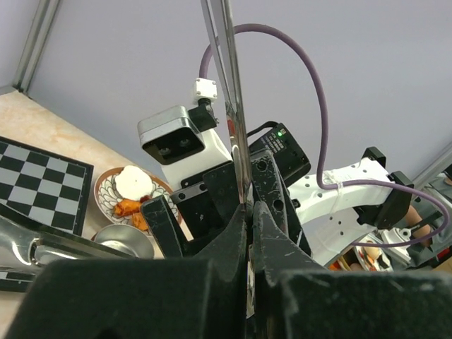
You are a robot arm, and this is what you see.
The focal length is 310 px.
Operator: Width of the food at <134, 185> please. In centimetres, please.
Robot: approximately 7.8 cm
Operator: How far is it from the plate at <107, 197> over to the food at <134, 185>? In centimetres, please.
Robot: approximately 7.3 cm
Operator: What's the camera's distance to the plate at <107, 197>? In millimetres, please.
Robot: approximately 656 mm
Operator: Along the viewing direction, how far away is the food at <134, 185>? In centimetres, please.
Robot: approximately 71.5 cm
